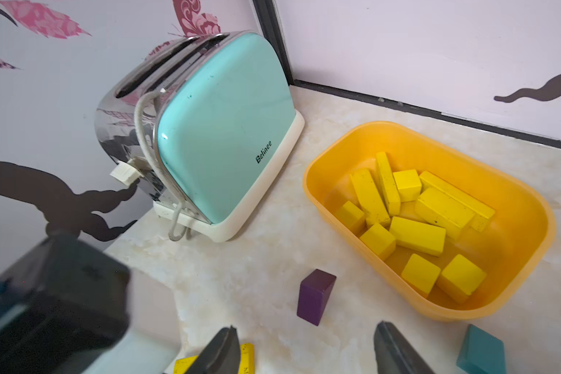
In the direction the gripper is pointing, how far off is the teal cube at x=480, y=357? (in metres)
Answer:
Estimated 0.067 metres.
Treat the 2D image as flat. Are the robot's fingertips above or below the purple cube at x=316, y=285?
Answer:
The robot's fingertips appear below the purple cube at x=316, y=285 in the 2D image.
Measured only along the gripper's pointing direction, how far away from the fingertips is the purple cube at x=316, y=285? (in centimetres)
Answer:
The purple cube at x=316, y=285: 14.8 centimetres.
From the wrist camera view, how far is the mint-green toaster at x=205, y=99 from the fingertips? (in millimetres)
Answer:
274 millimetres.
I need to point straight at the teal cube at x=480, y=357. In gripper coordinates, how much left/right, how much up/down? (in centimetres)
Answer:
To center the teal cube at x=480, y=357 on the tool axis, the gripper moves 14.6 centimetres to the right and 11.4 centimetres down.
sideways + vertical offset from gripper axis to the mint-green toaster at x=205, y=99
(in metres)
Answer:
In the gripper's own frame, pointing the fingers straight at the mint-green toaster at x=205, y=99 calls for a shift of 0.120 metres to the left and 0.060 metres up.
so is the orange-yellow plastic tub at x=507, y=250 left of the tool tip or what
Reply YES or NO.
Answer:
NO
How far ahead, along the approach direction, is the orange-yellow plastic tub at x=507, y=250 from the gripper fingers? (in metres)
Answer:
Roughly 0.159 metres ahead of the tips.
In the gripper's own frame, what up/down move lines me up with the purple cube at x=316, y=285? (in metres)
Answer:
In gripper coordinates, the vertical correction needed to align with the purple cube at x=316, y=285 is 0.118 metres down.
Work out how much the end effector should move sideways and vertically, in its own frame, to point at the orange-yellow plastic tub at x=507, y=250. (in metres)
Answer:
You'd move 0.222 metres to the right and 0.079 metres down.
